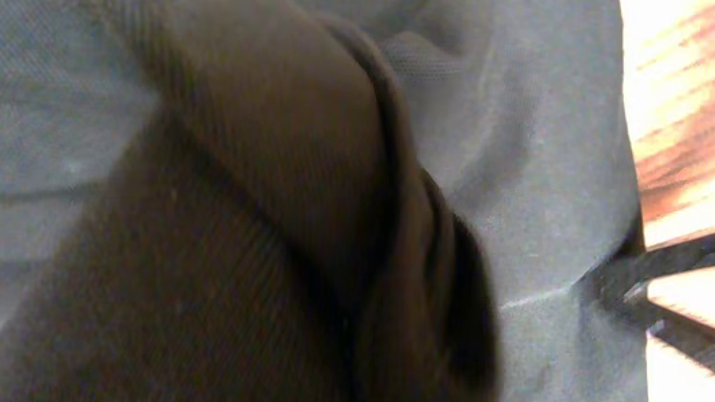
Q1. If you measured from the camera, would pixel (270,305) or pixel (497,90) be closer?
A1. pixel (270,305)

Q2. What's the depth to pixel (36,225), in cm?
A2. roughly 12.2 cm

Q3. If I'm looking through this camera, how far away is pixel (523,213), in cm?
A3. roughly 14.7 cm

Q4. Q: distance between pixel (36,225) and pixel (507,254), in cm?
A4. roughly 14.0 cm

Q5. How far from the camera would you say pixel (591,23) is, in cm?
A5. roughly 14.2 cm

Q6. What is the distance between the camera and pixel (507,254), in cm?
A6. roughly 14.8 cm

